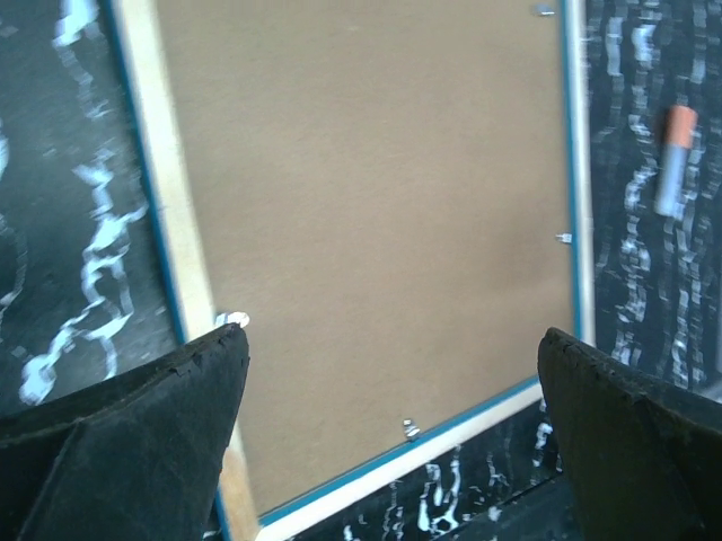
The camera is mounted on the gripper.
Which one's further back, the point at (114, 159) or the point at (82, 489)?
point at (114, 159)
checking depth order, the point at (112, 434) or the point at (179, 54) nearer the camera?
point at (112, 434)
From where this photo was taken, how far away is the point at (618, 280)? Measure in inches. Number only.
18.8
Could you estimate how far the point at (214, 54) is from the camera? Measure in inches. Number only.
9.6
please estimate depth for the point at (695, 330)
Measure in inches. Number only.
23.3
